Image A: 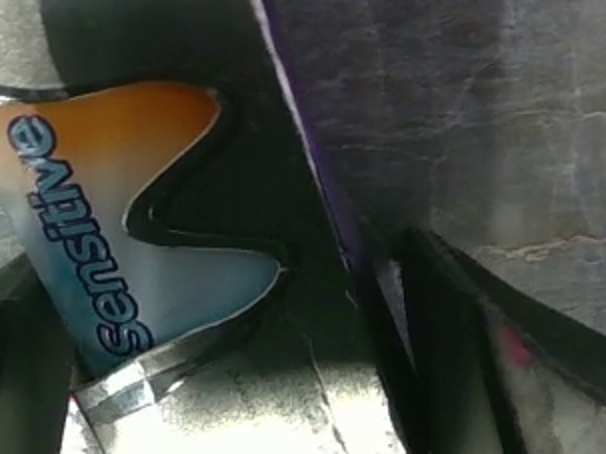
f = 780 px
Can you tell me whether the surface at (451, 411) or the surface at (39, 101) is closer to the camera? The surface at (39, 101)
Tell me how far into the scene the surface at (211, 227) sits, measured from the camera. 108 millimeters
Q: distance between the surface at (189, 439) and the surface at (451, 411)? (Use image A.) 40 millimeters
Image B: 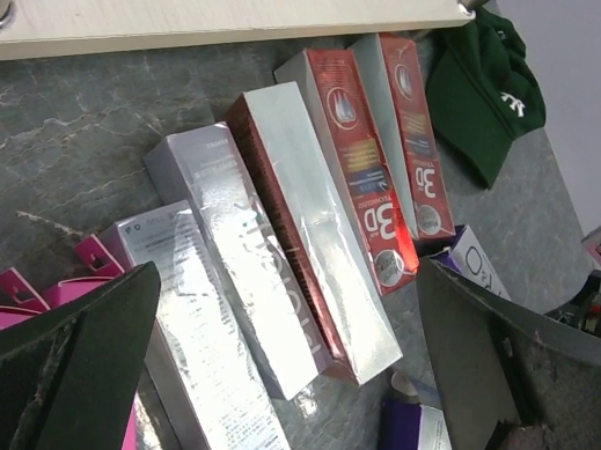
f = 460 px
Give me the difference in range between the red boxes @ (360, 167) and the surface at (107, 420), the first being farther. 247 millimeters
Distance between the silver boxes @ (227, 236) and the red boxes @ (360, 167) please 138 millimeters
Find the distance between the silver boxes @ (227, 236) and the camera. 264 millimeters
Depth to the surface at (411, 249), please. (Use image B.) 371 millimeters
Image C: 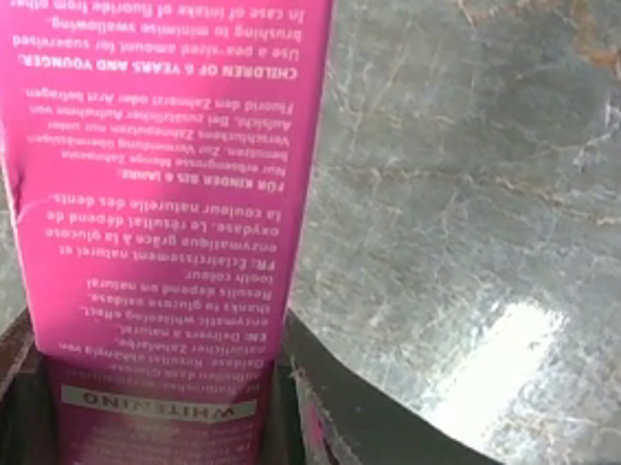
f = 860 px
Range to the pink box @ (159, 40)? 78 millimeters
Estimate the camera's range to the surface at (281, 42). 79 millimeters
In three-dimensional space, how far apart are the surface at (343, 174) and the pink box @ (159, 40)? 271 millimeters
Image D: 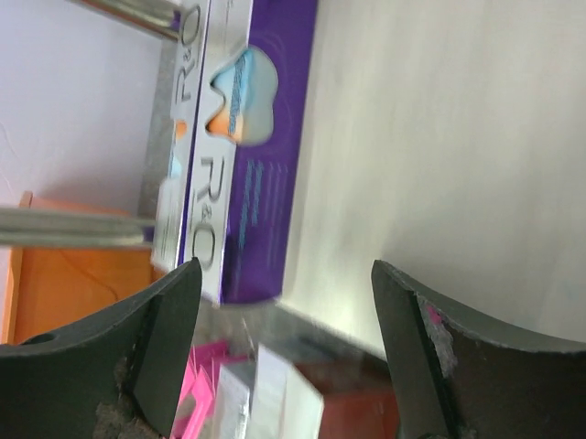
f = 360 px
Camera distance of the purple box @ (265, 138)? 191 millimeters
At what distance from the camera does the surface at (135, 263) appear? 445 millimeters
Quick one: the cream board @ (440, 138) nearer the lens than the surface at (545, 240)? No
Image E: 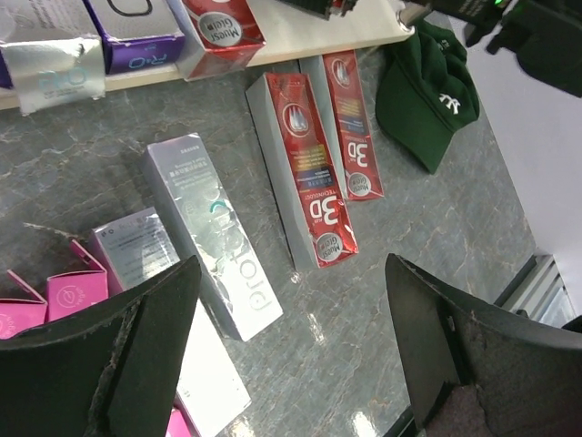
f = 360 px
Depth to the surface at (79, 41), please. 189 millimeters
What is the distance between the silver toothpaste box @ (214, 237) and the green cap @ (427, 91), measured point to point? 373 millimeters
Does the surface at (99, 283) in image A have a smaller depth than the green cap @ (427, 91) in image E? Yes
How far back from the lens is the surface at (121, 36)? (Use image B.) 217 millimeters
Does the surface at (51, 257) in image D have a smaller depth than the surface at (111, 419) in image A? No
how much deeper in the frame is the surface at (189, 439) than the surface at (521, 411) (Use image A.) 36 millimeters
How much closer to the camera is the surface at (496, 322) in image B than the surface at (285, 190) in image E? 253 millimeters
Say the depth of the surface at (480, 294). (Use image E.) 554 millimeters
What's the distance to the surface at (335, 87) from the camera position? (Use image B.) 355 millimeters
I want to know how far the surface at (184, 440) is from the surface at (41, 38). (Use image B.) 210 millimeters
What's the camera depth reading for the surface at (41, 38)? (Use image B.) 192 millimeters
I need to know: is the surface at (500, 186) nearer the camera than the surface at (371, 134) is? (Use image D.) Yes
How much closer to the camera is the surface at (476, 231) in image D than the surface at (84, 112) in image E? 150 millimeters
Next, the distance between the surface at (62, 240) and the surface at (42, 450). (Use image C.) 30 millimeters
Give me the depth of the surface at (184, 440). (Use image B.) 244 millimeters
